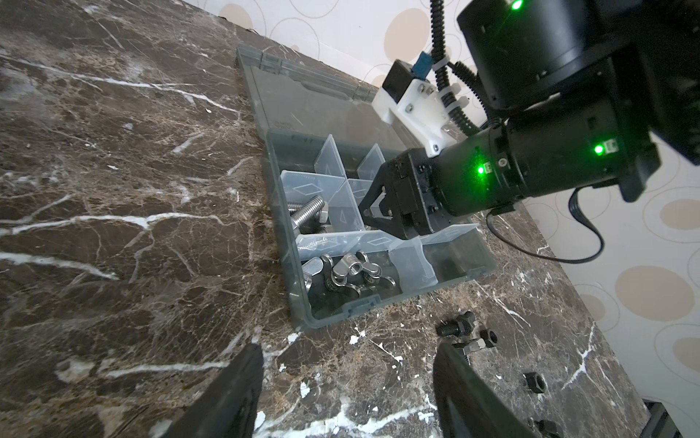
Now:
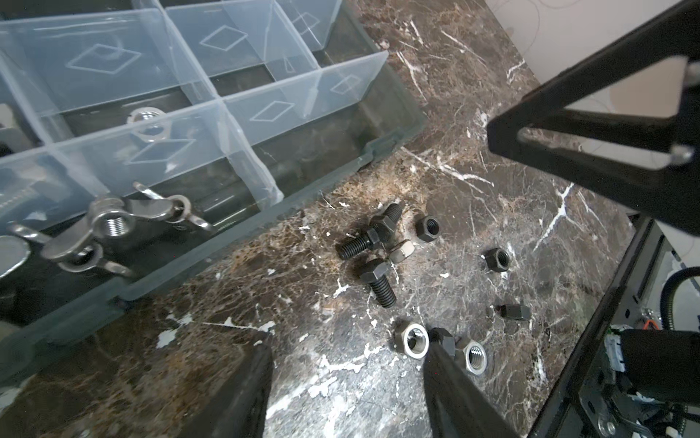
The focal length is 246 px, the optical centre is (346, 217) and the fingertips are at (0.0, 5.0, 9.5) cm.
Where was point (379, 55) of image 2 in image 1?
[474, 224]
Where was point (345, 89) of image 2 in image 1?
[450, 234]
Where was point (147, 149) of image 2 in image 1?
[378, 239]
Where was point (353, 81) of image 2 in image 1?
[456, 232]
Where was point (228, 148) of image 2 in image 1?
[395, 247]
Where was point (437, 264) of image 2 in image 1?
[494, 366]
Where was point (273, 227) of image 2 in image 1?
[405, 299]
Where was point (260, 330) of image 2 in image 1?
[395, 359]
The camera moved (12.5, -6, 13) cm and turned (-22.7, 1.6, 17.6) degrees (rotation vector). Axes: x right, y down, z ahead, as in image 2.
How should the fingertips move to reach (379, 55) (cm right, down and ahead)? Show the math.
Match in image 1: (474, 224)
Lens distortion: small
With the camera's turn undone = (474, 224) rotated by (22.7, -1.6, -17.6) degrees = (458, 81)
Disparity in x = 458 - 379 = 79 px
Pixels from centre = 458 - 346 = 112 px
Depth = (focal length * move right - pixels from centre * move ahead) / disparity = (246 * 12.5 - 112 * 13) / 79 = (3075 - 1456) / 79 = 1619 / 79 = 20.5 cm
Right of the camera ≈ 2.8 cm
Down from the camera ≈ -12.7 cm
Offset = (right, down, depth) - fingertips = (2.8, -12.7, 20.5) - (0.0, 5.0, 9.5) = (2.8, -17.7, 11.0) cm
Would the fingertips close on that exact spot? no
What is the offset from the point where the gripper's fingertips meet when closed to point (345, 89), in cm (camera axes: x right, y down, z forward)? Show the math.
Match in image 1: (450, 234)
Lens distortion: small
With the camera's turn undone = (450, 234) rotated by (22.7, -1.6, -17.6) degrees = (435, 101)
Disparity in x = 435 - 345 = 90 px
Pixels from centre = 435 - 346 = 89 px
Depth = (focal length * move right - pixels from centre * move ahead) / disparity = (246 * 12.5 - 89 * 13) / 90 = (3075 - 1157) / 90 = 1918 / 90 = 21.3 cm
Right of the camera ≈ -0.1 cm
Down from the camera ≈ -10.4 cm
Offset = (right, down, depth) - fingertips = (-0.1, -10.4, 21.3) - (0.0, 5.0, 9.5) = (-0.1, -15.4, 11.8) cm
Would the fingertips close on that exact spot? no
